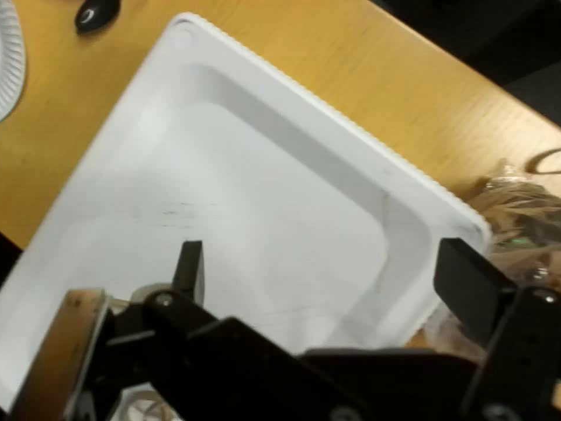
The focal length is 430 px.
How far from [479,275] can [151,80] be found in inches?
10.12

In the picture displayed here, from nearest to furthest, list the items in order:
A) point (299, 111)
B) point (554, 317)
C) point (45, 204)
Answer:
1. point (554, 317)
2. point (299, 111)
3. point (45, 204)

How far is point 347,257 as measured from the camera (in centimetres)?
30.8

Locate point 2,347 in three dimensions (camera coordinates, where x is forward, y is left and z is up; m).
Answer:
(0.337, 0.230, -0.113)

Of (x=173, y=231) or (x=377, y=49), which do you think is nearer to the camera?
(x=173, y=231)

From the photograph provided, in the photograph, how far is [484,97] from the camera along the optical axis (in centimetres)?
44.4

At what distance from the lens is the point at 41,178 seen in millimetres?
488

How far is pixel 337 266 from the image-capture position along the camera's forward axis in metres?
0.310

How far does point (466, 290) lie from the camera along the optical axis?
0.474ft

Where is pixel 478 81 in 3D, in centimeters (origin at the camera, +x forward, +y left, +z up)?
(44.4, -19.5, 12.8)

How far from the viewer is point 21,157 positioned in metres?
0.489

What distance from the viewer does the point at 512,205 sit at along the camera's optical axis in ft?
1.148

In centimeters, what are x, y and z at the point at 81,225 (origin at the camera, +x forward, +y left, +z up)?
(32.3, 15.5, -1.2)

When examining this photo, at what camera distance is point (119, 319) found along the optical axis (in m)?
0.113

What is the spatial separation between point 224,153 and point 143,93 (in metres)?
0.074

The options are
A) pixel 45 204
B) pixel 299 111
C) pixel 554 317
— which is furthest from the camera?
pixel 45 204

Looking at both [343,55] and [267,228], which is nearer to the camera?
[267,228]

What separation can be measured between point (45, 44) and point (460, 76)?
0.456 metres

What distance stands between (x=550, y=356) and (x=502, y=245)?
0.245 m

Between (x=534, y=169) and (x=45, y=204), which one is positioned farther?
(x=45, y=204)

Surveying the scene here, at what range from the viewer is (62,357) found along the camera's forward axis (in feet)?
0.292

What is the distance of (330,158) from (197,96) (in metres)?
0.106

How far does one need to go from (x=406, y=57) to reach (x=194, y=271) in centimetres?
39.2
